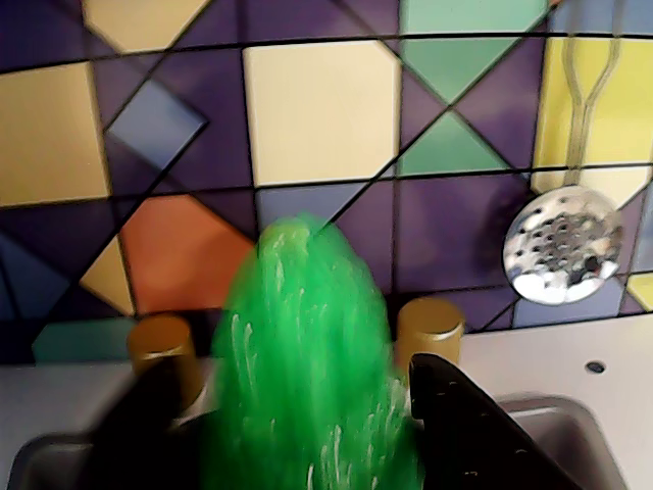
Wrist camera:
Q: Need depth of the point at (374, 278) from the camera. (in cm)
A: 56.8 cm
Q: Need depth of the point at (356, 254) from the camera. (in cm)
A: 55.3 cm
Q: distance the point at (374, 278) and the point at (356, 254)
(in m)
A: 0.029 m
